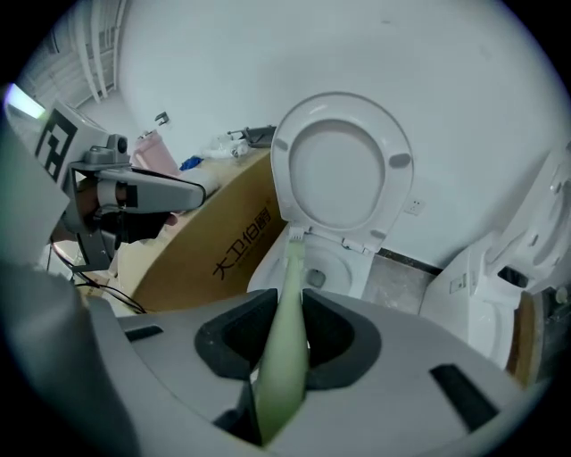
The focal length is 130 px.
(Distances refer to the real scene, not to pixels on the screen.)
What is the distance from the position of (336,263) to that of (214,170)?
2.048 ft

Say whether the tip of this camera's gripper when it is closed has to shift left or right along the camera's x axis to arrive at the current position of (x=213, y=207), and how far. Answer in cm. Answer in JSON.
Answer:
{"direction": "left", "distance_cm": 21.7}

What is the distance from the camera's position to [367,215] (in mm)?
328

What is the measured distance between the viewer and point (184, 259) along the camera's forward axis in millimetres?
328

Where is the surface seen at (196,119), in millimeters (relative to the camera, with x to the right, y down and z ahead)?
(-673, -773, 716)

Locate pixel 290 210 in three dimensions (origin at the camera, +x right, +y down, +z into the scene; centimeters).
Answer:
(0.6, -5.3, 47.8)

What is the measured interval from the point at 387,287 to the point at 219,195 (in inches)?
38.23

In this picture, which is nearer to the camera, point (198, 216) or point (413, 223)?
point (198, 216)

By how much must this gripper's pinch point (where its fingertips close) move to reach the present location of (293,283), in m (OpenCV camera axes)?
(0.012, 0.001, 0.012)

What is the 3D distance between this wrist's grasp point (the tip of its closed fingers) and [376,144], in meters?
0.286

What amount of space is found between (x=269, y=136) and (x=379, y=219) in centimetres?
57.4

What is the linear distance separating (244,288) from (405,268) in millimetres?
990

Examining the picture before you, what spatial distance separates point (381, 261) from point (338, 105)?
0.903 metres

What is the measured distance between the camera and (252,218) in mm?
534

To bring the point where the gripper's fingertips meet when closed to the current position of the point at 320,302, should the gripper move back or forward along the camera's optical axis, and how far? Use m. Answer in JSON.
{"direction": "back", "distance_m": 0.025}

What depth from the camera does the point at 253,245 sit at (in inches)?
23.20

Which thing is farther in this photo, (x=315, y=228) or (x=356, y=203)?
(x=315, y=228)

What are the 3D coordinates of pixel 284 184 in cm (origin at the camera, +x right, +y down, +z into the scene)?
(-1.5, -12.6, 40.6)

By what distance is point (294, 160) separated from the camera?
34.2cm

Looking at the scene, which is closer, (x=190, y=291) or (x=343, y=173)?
(x=343, y=173)

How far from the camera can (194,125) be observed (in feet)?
2.551

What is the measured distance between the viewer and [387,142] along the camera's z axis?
191 millimetres

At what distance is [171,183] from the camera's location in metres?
0.099

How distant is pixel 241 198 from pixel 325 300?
44.1 cm

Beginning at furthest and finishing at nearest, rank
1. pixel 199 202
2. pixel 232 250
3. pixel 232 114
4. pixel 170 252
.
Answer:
pixel 232 114 → pixel 232 250 → pixel 170 252 → pixel 199 202

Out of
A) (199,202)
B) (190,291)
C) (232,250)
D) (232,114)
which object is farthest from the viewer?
(232,114)

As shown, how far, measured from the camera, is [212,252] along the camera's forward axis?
416 mm
